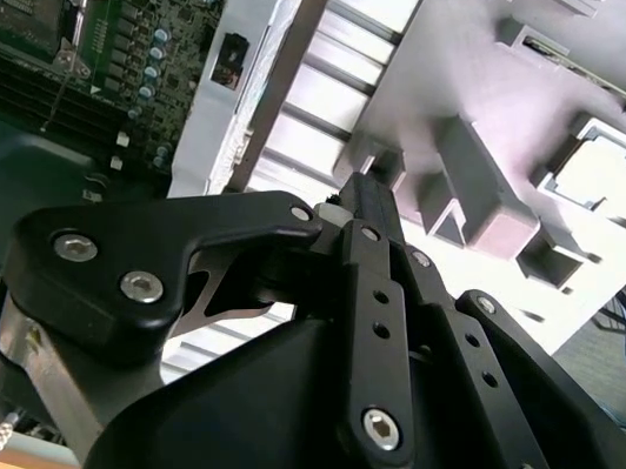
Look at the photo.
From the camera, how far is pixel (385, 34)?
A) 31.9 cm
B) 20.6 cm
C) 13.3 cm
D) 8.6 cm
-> A
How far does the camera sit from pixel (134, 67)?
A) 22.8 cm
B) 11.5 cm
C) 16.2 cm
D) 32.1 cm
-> D
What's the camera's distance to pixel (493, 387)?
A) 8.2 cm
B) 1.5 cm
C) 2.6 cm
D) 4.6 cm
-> A
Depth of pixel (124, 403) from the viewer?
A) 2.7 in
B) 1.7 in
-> A
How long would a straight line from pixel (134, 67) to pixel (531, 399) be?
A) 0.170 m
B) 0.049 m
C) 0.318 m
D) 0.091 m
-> C
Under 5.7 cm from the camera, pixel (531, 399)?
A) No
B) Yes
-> A
